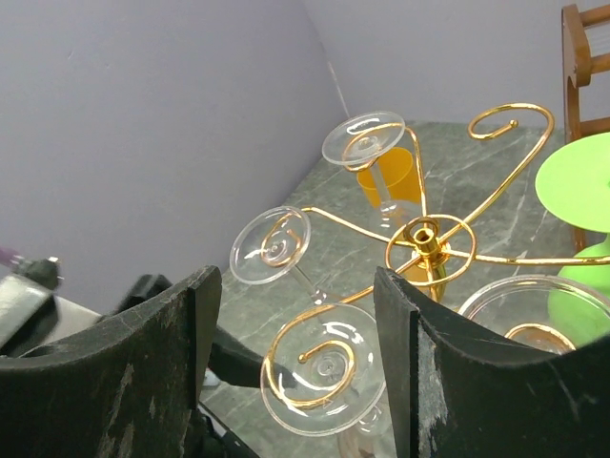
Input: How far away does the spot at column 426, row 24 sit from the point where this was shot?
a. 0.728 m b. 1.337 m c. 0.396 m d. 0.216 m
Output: a.
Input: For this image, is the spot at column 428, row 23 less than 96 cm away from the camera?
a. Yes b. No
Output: a.
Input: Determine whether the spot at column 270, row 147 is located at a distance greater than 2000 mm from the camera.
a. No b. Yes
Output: a.
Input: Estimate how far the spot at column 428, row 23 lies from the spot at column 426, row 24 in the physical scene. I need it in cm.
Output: 0.4 cm
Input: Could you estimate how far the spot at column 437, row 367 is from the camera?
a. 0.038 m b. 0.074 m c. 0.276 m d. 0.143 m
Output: b.
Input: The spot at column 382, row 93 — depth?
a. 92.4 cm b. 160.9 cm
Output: a.
